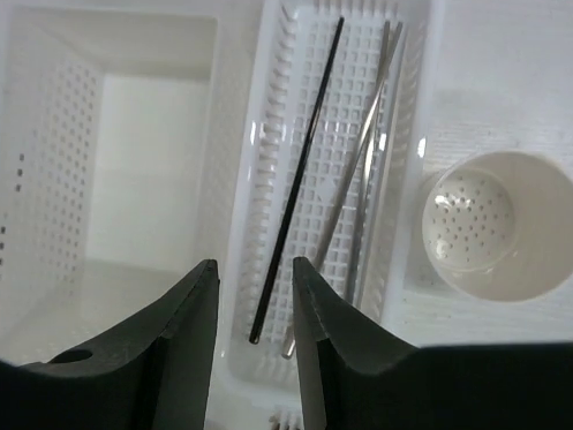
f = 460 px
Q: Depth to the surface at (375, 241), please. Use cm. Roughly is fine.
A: Approx. 30 cm.
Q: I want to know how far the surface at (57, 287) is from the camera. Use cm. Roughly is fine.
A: Approx. 31 cm.
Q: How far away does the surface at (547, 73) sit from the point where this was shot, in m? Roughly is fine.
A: Approx. 0.29 m.
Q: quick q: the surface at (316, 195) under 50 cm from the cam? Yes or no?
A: Yes.
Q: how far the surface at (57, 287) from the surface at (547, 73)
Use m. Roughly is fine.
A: Approx. 0.35 m.
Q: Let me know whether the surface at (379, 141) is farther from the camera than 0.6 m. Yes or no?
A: No.
